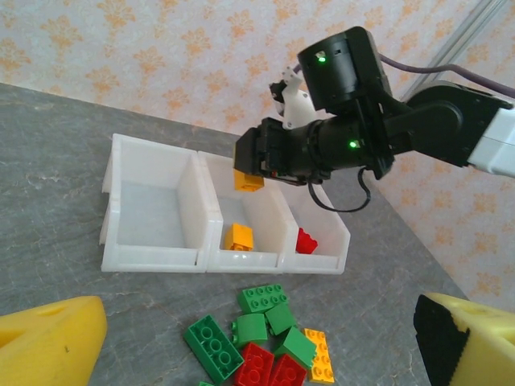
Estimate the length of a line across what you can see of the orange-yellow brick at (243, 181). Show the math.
Physical span: about 3.8 cm
Opposite edges: (234, 179), (261, 187)
Span in pixels = sqrt((261 - 234)^2 + (187 - 179)^2) = 28 px
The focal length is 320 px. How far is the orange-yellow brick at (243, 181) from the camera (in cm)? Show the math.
Distance from the camera = focal length * physical span / span in pixels = 320 * 3.8 / 28 = 43.4 cm
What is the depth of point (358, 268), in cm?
59.5
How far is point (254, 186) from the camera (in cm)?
42.9
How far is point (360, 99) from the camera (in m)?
0.290
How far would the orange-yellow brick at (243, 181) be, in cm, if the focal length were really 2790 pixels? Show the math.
Distance from the camera = focal length * physical span / span in pixels = 2790 * 3.8 / 28 = 378.6 cm
